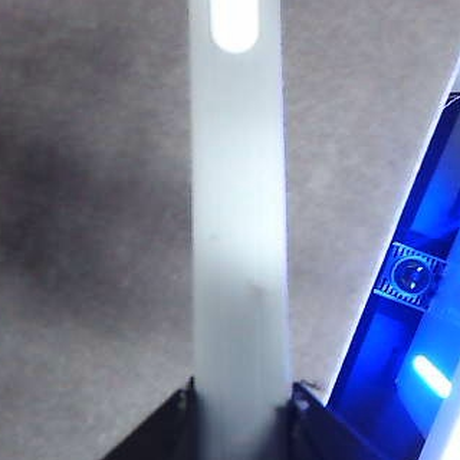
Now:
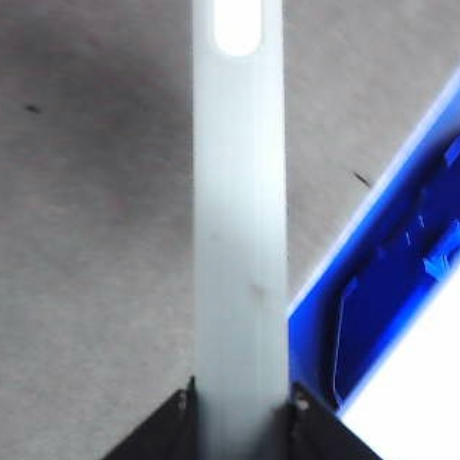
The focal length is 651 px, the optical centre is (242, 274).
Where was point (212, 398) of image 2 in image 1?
moved
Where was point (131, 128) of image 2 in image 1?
[23, 397]
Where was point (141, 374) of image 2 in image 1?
out of view
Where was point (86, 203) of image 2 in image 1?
out of view
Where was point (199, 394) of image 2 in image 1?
on the gripper
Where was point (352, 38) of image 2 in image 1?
hidden
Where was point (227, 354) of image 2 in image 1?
moved
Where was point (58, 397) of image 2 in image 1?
out of view
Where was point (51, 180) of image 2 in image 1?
out of view
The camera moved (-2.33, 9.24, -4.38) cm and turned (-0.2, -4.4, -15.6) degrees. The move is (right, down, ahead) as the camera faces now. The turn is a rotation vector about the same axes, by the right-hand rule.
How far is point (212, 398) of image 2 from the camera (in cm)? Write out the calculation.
In image 1: it moved, so can't triangulate
Depth by eye ~ 11.6 cm
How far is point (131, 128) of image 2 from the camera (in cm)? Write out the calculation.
In image 1: (23, 397)
Lens distortion: small
Corrected for the turn = (23, 397) rotated by (0.2, 4.4, 15.6) degrees = (53, 337)
Shift in y = 337 - 128 = 209 px
Pixels from centre = 337 - 274 = 63 px
Depth = (focal length * move down - pixels from centre * move ahead) / shift = (651 * 9.24 - 63 * (-4.38)) / 209 = (6015.24 - (-275.94)) / 209 = 6291.18 / 209 = 30.1 cm
